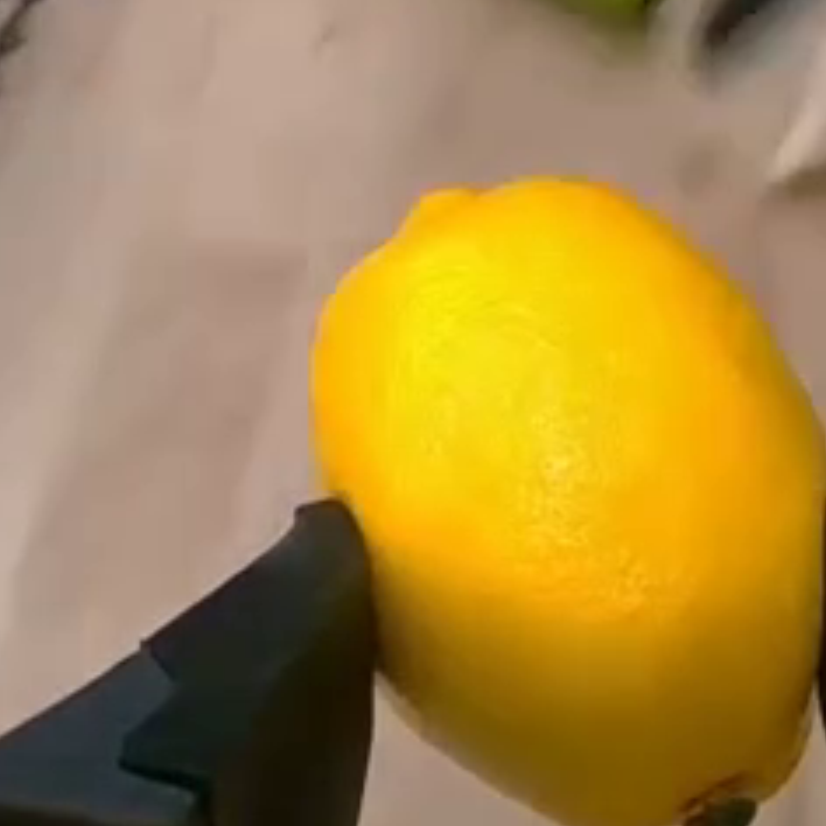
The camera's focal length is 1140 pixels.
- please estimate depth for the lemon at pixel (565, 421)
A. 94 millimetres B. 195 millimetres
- A
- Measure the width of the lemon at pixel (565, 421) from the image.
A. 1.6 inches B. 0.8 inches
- A
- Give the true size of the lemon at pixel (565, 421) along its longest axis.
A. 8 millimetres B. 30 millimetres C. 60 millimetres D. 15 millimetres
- C
